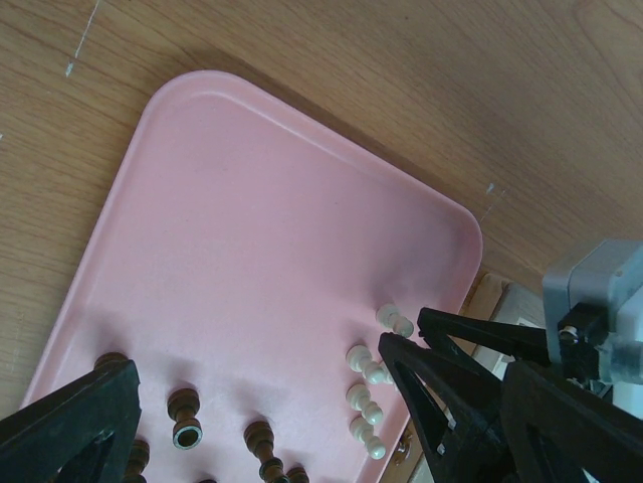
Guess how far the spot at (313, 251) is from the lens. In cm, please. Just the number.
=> 22.9
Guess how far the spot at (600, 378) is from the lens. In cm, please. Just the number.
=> 13.1
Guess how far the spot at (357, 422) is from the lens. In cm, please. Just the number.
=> 26.4
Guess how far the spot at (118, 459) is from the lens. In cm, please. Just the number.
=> 8.5
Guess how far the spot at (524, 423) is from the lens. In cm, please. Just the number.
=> 8.4
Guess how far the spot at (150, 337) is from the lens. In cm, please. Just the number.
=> 20.3
